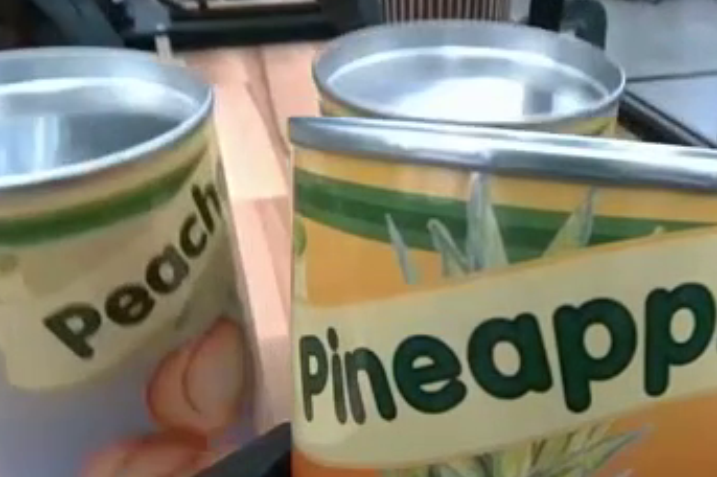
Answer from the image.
Operator: I want to know the distance between the gripper fingertips and the pineapple can at [552, 390].
Robot: Approximately 4.2 cm
